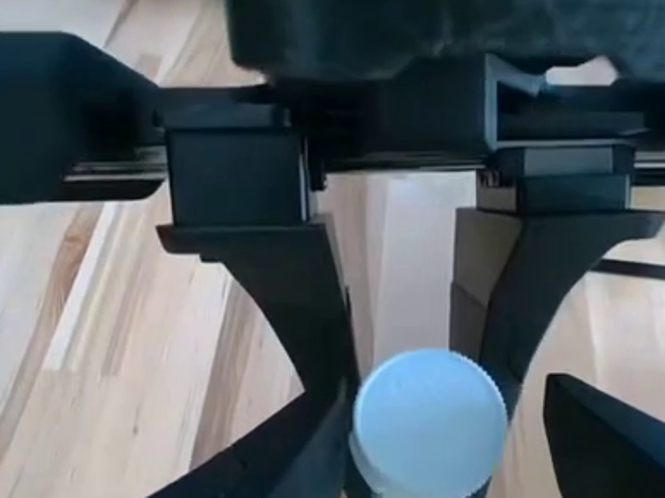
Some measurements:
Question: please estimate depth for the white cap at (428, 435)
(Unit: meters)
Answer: About 0.091 m.

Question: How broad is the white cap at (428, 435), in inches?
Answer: About 1.0 in.

